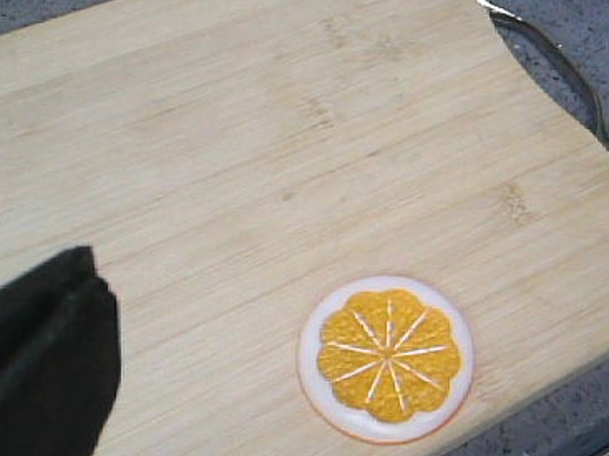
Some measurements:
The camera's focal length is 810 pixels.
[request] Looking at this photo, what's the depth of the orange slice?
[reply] 0.272 m from the camera.
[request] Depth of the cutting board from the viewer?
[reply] Approximately 0.316 m.
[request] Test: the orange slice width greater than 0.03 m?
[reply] yes
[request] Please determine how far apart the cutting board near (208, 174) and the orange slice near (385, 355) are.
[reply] My estimate is 0.101 m.
